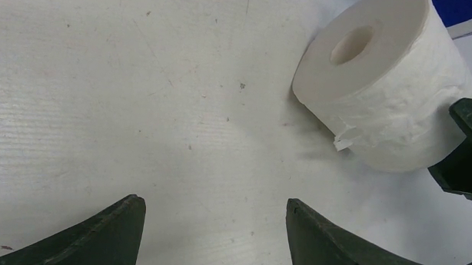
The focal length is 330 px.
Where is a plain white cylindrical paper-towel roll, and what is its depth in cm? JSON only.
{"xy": [383, 75], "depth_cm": 21.2}
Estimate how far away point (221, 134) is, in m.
0.244
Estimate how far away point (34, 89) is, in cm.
17.5
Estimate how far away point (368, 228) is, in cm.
34.9
